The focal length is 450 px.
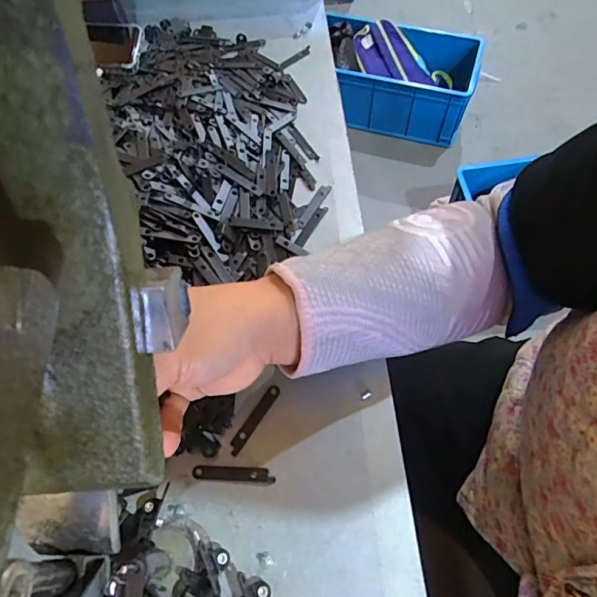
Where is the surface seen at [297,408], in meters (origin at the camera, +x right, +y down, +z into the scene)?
(-0.001, 0.078, 0.321)

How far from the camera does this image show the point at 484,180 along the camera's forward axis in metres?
1.199

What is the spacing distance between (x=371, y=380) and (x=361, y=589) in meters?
0.128

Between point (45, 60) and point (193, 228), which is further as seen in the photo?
point (193, 228)

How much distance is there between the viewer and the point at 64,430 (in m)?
0.133

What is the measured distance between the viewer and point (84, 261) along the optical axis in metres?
0.112

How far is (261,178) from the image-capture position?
0.408 meters

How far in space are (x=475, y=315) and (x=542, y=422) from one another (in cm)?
8.1

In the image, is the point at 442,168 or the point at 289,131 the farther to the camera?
the point at 442,168

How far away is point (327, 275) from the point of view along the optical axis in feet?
0.890

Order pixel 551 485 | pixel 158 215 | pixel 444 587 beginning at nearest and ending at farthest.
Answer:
1. pixel 551 485
2. pixel 158 215
3. pixel 444 587

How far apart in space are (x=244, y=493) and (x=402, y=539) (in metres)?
0.102

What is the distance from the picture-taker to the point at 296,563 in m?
0.274

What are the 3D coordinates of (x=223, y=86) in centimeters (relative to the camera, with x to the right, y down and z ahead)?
(-7.9, -22.3, 47.7)

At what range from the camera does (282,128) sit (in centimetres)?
45.2

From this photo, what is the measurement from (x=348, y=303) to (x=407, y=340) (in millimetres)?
58

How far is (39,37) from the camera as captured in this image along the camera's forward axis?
0.091 meters

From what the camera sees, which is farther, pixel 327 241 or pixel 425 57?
pixel 425 57

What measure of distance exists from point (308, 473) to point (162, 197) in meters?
0.247

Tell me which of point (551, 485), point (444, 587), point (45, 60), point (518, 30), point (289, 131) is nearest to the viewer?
point (45, 60)

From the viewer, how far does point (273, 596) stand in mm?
266

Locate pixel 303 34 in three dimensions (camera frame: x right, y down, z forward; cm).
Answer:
(0.6, -31.0, 53.2)

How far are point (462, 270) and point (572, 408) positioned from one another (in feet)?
0.342
